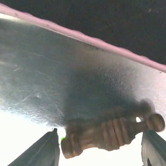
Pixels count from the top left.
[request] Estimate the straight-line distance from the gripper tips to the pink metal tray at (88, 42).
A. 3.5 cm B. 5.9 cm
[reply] B. 5.9 cm
